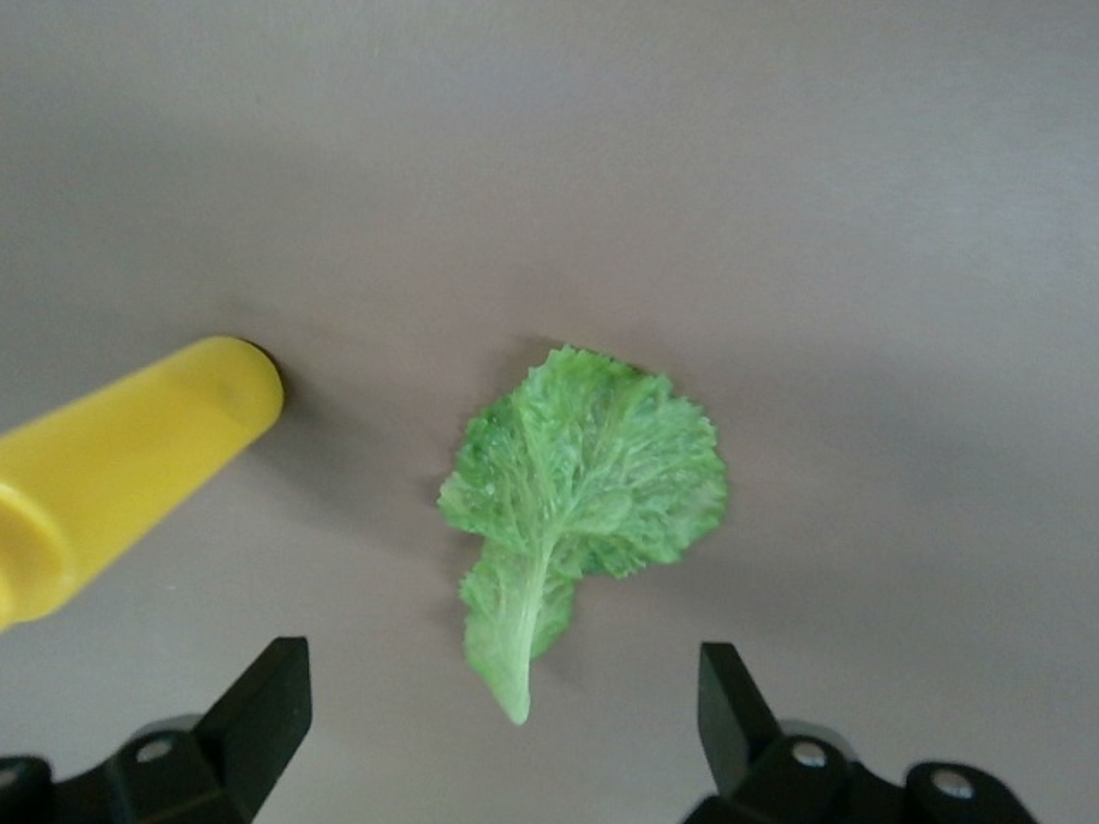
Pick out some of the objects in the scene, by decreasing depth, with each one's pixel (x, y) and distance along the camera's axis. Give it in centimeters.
green lettuce leaf: [593, 464]; 27.9 cm
yellow plastic bottle: [81, 483]; 18.3 cm

